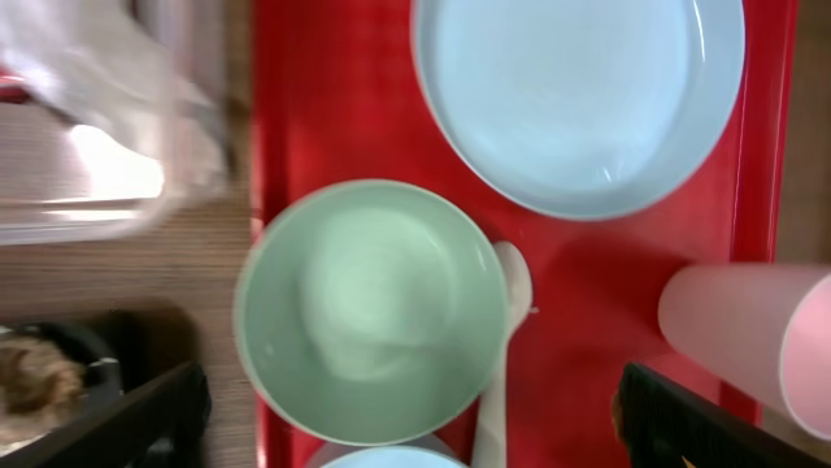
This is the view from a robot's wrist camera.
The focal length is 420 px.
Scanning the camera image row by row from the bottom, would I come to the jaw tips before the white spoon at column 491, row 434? No.
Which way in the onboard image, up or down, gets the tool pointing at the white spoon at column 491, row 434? Move the hand down.
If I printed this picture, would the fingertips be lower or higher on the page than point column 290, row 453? The fingertips are higher in the picture.
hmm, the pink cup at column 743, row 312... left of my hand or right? Easy: right.
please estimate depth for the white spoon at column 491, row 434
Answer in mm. It's roughly 242 millimetres from the lens.
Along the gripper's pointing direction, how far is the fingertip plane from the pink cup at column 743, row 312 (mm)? I'd say 89 millimetres.
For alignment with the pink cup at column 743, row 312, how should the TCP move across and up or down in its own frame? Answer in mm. The gripper should go 154 millimetres to the right and 46 millimetres down.
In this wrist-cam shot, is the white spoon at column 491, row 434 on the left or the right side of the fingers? Right, as far as I can tell.
